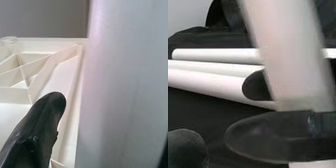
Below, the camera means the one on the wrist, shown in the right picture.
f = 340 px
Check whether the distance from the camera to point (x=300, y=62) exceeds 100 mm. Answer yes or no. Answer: yes
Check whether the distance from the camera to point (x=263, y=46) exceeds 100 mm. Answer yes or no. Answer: yes
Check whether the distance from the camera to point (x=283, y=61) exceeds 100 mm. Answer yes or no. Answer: yes
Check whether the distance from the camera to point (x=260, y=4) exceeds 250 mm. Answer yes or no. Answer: no
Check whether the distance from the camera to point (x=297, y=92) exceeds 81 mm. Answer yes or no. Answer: yes
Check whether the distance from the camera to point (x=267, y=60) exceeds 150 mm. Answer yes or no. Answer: yes
